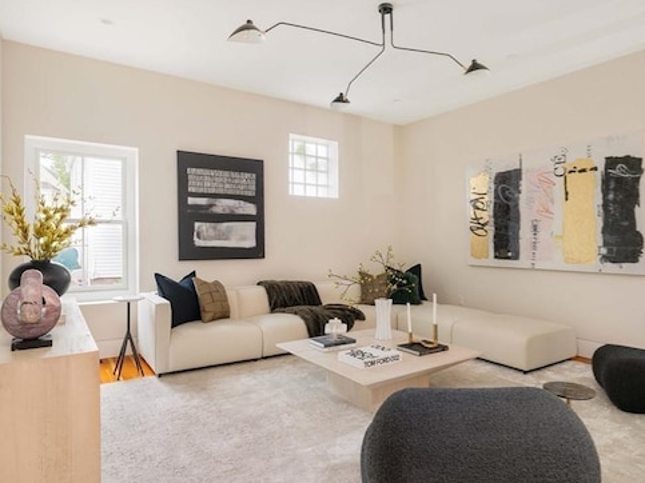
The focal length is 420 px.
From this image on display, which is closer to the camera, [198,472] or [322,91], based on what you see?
[198,472]

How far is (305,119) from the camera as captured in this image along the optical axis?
220 inches

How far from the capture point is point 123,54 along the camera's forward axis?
4.16m

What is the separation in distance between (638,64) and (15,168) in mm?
5697

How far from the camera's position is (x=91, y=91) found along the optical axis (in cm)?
431

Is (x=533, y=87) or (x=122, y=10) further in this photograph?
(x=533, y=87)

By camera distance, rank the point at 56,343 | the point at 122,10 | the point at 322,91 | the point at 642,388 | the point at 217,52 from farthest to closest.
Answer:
the point at 322,91, the point at 217,52, the point at 122,10, the point at 642,388, the point at 56,343

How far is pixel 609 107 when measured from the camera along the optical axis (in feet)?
12.8

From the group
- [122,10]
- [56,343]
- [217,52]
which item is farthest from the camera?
[217,52]

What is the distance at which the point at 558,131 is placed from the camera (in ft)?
14.2

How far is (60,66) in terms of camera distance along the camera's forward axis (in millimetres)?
4187

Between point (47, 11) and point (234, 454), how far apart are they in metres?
3.51

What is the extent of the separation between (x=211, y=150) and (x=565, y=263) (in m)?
4.03

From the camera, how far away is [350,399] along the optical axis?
303cm

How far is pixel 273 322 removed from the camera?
14.0 ft

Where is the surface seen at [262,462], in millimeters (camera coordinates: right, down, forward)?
(-314, 1174, 2263)

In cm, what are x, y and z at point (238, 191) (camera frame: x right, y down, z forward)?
(-97, -58, 505)

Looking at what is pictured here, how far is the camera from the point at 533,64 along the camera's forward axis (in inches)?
161

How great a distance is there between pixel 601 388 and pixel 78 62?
17.8 ft

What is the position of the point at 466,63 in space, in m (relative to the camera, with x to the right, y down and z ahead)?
(1.43, -1.76, 4.13)

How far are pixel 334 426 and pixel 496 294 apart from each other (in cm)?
310

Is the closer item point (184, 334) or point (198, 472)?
point (198, 472)

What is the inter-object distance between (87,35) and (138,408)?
3.11 m
